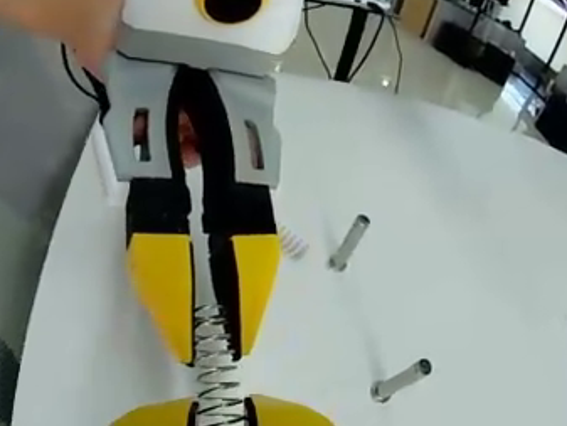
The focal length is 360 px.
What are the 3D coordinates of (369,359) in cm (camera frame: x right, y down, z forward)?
(6.9, 10.7, 24.8)

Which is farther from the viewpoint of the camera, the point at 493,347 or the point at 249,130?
the point at 493,347

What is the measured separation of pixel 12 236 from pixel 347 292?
287mm

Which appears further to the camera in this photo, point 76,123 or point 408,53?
point 408,53

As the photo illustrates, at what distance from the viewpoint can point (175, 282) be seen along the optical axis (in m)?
0.117

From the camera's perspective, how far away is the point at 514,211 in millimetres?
462

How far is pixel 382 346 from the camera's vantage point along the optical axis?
25.8cm

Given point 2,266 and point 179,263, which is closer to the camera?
point 179,263

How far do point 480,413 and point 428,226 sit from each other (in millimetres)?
203

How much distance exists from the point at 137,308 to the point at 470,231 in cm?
37.1

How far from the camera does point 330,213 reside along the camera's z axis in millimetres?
344

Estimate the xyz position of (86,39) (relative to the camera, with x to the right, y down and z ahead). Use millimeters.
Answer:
(-111, -109, 172)

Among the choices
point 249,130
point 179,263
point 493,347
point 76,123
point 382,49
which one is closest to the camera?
point 179,263

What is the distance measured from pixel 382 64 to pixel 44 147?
3371mm

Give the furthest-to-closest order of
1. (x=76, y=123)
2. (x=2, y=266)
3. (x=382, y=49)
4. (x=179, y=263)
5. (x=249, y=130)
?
(x=382, y=49) → (x=76, y=123) → (x=2, y=266) → (x=249, y=130) → (x=179, y=263)

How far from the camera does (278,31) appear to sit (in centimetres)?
13.7

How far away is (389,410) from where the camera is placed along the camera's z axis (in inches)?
8.78

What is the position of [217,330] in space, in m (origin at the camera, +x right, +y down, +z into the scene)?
(-0.024, 0.044, 0.127)

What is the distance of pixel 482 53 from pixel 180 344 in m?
5.300

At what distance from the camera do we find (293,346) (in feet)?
0.791

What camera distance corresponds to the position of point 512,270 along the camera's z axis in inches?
14.53

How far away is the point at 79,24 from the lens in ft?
0.555

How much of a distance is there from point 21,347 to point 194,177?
0.715 feet
